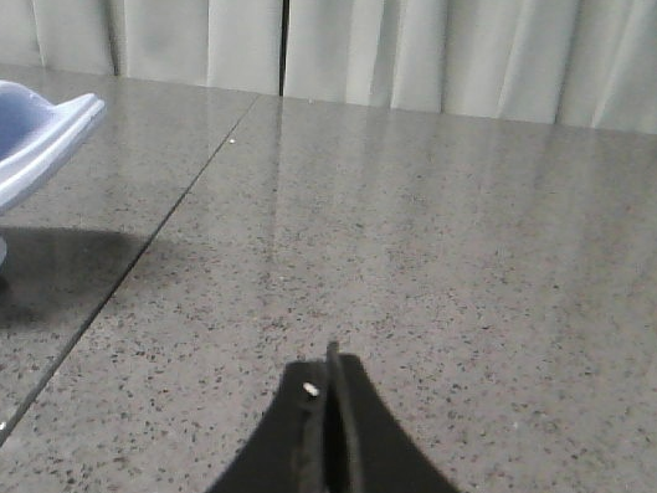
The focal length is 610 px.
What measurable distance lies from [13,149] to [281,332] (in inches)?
6.23

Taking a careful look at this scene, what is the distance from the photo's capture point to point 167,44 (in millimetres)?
725

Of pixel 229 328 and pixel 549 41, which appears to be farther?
pixel 549 41

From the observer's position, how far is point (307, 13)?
0.683 m

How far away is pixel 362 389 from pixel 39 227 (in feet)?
1.026

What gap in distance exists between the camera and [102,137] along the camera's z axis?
52.6 centimetres

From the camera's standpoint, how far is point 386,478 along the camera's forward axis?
7.4 cm

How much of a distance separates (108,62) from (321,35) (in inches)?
10.26

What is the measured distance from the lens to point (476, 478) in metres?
0.218

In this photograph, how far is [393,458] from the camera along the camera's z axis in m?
0.079

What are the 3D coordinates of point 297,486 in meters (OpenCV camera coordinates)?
(-0.004, 0.028, 0.073)

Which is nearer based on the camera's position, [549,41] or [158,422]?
[158,422]

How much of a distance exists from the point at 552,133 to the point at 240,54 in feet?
1.208

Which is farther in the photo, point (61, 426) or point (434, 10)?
point (434, 10)

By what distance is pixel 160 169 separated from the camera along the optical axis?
18.35 inches

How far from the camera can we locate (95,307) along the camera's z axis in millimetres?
288

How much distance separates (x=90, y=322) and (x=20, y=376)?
0.044 m

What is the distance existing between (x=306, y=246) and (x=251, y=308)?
0.080 meters

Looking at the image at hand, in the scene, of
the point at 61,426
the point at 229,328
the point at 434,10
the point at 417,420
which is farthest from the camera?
the point at 434,10

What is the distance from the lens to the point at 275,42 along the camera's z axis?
710mm

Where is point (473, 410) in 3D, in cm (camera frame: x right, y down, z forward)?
(5.8, 6.6, 25.0)

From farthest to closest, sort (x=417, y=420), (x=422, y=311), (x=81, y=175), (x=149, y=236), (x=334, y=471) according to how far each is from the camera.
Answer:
(x=81, y=175), (x=149, y=236), (x=422, y=311), (x=417, y=420), (x=334, y=471)

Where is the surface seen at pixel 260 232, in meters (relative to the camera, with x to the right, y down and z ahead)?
(-0.043, -0.009, 0.382)
